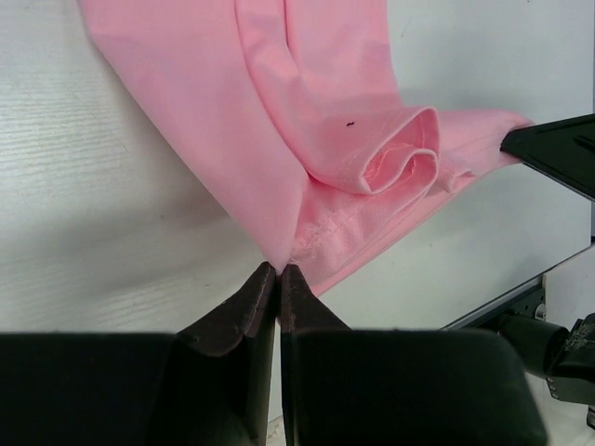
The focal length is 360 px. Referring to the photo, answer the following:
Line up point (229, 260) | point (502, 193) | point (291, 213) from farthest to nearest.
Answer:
point (502, 193) > point (229, 260) > point (291, 213)

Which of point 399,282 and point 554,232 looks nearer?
point 399,282

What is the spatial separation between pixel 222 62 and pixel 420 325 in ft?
0.97

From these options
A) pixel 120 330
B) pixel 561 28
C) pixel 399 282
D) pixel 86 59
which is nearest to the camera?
pixel 86 59

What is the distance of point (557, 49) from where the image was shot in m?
0.45

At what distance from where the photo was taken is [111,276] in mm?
209

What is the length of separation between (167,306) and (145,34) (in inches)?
6.24

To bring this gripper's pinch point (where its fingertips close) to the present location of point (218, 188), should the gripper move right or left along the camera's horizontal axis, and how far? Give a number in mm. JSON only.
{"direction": "left", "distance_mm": 36}

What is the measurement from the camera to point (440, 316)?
0.38 meters

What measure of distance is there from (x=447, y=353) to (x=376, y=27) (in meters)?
0.31

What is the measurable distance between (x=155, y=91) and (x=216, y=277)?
0.12m

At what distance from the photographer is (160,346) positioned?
0.03 metres

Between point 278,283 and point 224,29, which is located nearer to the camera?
point 278,283

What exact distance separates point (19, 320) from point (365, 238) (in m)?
0.18

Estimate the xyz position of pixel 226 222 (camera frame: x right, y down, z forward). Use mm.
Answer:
(-45, -4, 243)

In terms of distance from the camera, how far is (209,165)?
0.671 feet

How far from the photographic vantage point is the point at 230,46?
0.732ft

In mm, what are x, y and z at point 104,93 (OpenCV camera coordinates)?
(-104, -75, 198)

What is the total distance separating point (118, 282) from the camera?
212 mm

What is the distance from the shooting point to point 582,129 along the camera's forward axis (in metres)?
0.20

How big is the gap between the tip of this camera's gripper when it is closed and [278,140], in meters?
0.10

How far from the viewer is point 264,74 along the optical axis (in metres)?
0.23

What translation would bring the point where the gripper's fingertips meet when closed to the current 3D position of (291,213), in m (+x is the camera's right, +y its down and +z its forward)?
(0.005, -0.024, 0.009)

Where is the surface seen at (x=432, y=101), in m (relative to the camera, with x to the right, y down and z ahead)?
(0.131, -0.119, 0.339)

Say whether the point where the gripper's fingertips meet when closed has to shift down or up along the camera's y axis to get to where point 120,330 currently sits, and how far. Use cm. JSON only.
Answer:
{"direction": "down", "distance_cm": 4.3}

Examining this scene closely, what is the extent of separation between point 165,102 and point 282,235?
112mm
